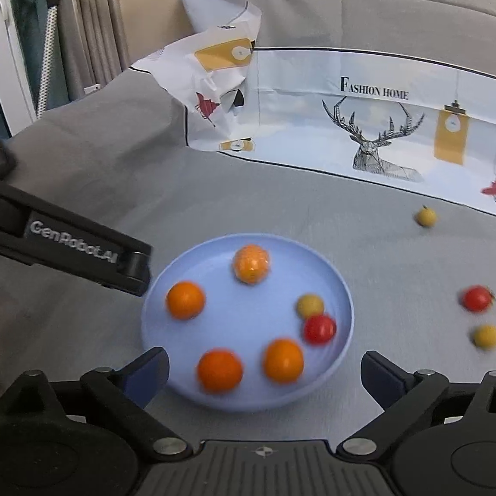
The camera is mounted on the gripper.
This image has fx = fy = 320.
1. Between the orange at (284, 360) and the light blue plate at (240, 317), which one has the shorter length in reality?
The orange
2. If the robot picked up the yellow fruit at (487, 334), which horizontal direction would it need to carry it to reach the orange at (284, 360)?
Left
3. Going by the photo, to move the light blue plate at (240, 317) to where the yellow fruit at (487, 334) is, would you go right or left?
Right
